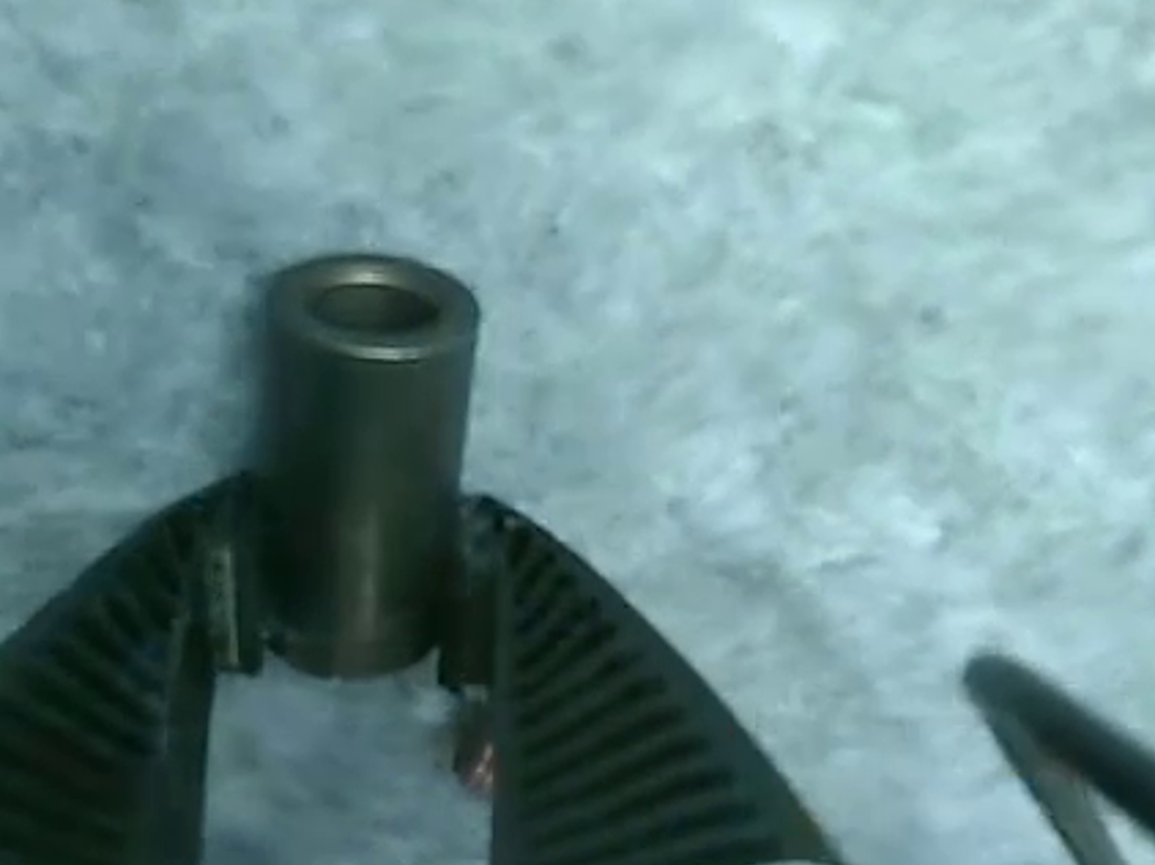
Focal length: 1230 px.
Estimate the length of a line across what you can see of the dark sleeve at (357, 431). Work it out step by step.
Physical span ≈ 3.8 cm
Opposite edges: (333, 674), (376, 254)
Apparent span = √((376 - 333)² + (674 - 254)²) = 422 px
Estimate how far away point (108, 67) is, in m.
0.101
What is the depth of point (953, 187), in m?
0.104
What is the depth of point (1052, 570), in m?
0.119
